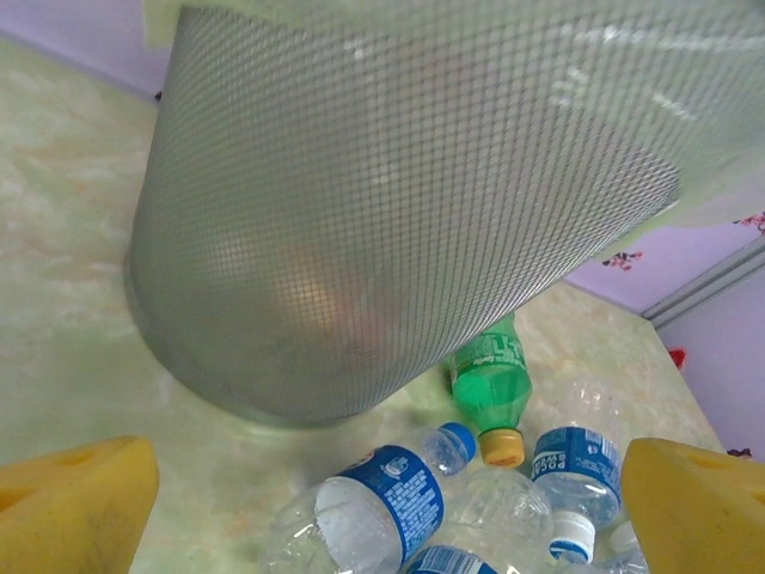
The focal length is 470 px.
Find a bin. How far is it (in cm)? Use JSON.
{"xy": [395, 215], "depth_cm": 16.4}
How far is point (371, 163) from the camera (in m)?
0.152
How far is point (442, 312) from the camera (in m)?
0.206
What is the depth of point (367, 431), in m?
0.321
